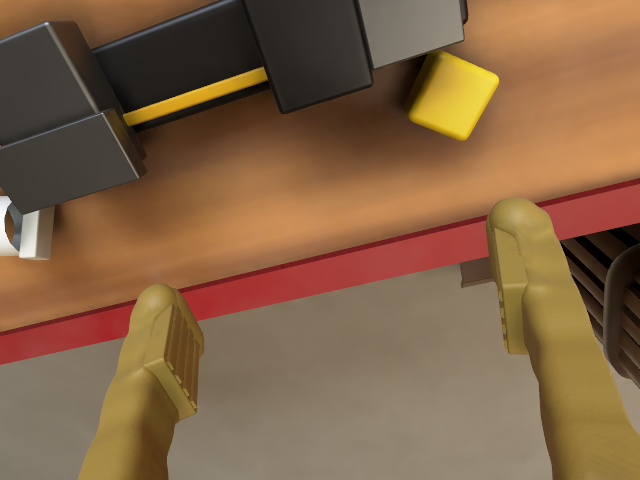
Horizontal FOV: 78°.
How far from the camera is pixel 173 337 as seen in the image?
11.4 centimetres

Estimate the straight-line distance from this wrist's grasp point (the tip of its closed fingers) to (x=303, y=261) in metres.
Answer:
0.069

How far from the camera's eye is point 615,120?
16.5cm

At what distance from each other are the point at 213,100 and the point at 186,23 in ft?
0.090

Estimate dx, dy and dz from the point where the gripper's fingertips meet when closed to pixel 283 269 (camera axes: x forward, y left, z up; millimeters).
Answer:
(67, 23, -2)

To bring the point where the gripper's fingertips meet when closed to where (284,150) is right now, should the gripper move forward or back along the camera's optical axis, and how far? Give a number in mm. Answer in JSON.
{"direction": "forward", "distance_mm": 42}

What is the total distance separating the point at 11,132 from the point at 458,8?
0.163 metres

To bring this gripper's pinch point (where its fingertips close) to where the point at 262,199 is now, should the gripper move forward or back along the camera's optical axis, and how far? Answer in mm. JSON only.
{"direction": "forward", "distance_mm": 54}

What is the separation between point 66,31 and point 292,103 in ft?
0.269

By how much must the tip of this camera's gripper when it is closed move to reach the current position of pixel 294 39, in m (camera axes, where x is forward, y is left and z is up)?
(-0.009, 0.012, 0.076)

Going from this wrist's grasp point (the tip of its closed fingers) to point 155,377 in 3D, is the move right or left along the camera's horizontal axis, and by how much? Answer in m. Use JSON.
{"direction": "left", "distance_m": 0.047}

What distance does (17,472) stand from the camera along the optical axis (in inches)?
71.17

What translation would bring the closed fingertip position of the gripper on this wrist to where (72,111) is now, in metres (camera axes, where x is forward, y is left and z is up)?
(0.009, 0.094, 0.059)

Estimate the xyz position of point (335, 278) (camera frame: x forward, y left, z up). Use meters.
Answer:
(0.204, -0.008, -0.020)

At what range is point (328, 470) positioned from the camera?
1.703m

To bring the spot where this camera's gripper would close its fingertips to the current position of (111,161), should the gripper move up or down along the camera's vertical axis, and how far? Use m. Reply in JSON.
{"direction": "up", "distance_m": 0.042}

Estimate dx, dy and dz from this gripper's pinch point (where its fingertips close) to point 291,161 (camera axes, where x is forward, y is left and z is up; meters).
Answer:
(0.044, 0.017, 0.048)

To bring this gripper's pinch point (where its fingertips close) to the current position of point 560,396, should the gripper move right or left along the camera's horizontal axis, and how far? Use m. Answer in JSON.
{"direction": "right", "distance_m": 0.035}

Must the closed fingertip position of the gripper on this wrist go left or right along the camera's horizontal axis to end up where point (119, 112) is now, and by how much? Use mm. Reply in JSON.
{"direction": "left", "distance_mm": 83}

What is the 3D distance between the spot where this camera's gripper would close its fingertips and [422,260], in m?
0.077
